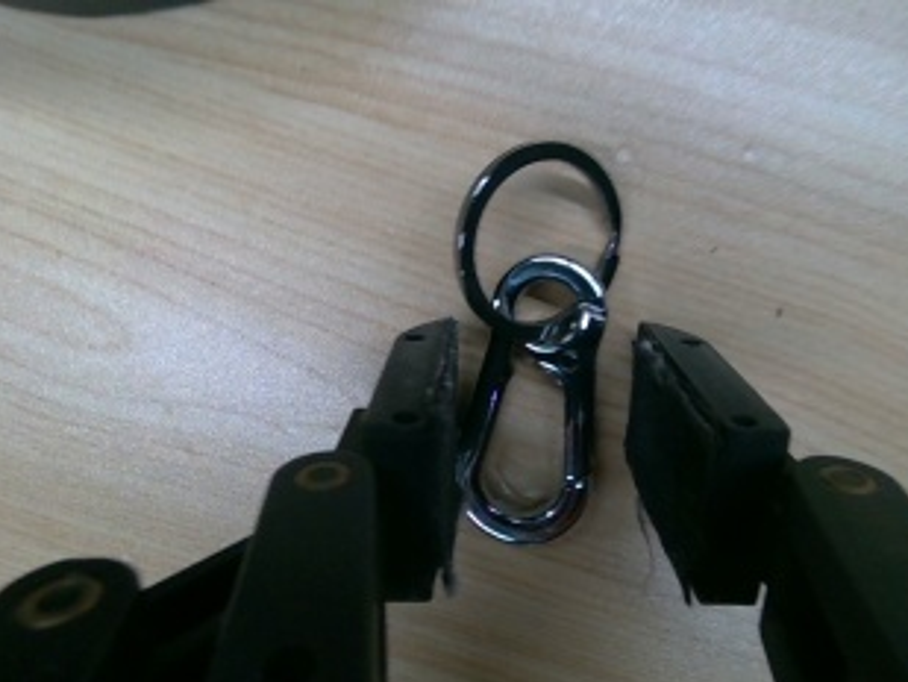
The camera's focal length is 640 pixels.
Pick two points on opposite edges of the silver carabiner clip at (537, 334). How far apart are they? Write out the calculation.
Real size ~ 6.7 cm
Opposite edges: (537, 145), (537, 542)
Size in the image = 542 - 145 = 397 px
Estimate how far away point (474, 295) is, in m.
0.100
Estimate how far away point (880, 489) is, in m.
0.067
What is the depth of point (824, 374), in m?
0.108
